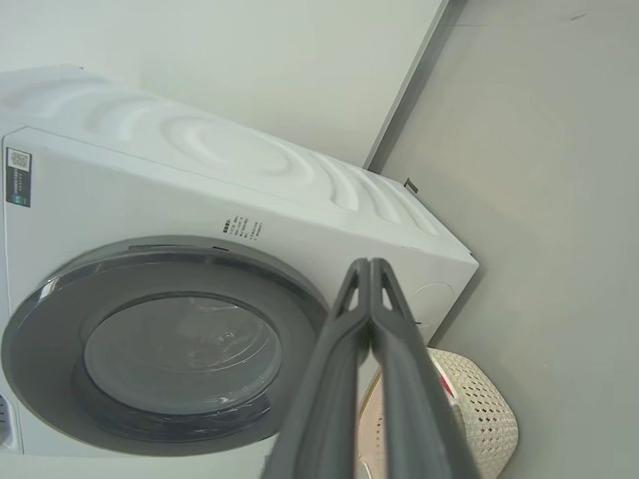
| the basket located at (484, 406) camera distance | 15.0 in. |
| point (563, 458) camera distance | 14.4 in. |
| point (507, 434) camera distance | 14.7 in. |
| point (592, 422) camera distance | 13.7 in. |
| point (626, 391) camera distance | 12.8 in. |
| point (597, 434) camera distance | 13.5 in. |
